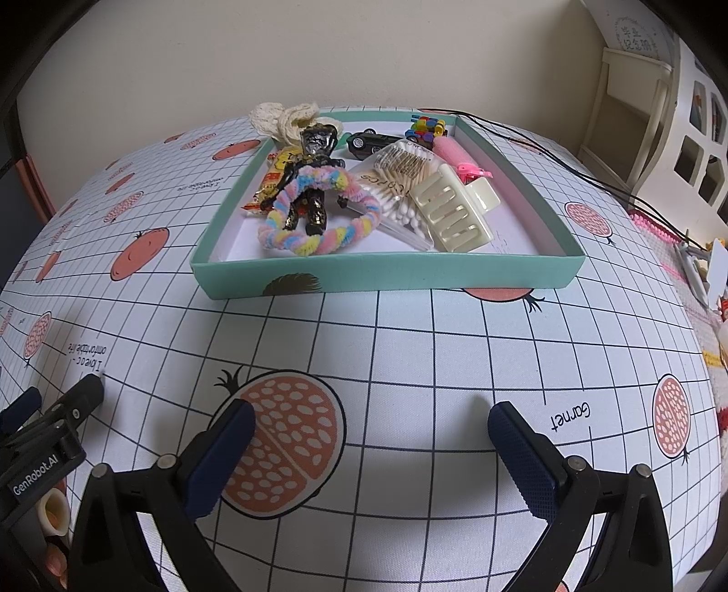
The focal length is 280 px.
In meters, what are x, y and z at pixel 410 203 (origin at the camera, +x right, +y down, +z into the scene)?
(0.026, -0.074, 0.164)

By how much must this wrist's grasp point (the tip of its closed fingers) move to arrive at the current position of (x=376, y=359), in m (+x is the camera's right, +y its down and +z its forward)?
(0.002, -0.019, 0.001)

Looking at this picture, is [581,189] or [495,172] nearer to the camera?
[495,172]

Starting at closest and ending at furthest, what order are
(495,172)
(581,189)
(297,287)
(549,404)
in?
1. (549,404)
2. (297,287)
3. (495,172)
4. (581,189)

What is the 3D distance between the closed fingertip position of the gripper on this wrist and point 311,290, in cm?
6.5

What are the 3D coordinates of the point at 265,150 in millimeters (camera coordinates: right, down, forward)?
(-102, -168, 224)

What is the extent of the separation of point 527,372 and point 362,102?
569 millimetres

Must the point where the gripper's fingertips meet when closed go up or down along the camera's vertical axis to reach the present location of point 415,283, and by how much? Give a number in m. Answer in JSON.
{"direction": "up", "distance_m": 0.057}

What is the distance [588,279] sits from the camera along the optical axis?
0.164 m

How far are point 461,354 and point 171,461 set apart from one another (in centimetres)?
12.9

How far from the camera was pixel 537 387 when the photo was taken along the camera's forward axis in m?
0.120

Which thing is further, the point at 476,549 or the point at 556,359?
the point at 556,359

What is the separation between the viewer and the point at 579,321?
14.2 cm

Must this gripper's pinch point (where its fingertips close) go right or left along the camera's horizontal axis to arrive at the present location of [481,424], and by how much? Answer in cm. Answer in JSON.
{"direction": "right", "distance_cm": 4.9}

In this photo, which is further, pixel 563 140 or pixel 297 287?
pixel 563 140

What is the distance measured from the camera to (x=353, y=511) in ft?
0.301

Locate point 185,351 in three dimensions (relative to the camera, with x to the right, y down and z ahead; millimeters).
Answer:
(-102, 16, 131)

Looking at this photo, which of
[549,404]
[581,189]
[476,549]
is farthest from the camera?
[581,189]

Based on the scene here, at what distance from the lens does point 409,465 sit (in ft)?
0.336

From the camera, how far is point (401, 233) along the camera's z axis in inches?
6.72

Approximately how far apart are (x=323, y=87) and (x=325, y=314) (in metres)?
0.544

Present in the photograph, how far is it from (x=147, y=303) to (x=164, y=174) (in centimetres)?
29.3

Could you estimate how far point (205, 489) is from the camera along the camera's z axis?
2.46 inches

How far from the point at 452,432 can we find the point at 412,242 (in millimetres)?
115

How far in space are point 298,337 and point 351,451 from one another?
6.1 centimetres

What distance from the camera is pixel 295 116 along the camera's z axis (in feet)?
0.715

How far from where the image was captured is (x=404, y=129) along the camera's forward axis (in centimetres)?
30.9
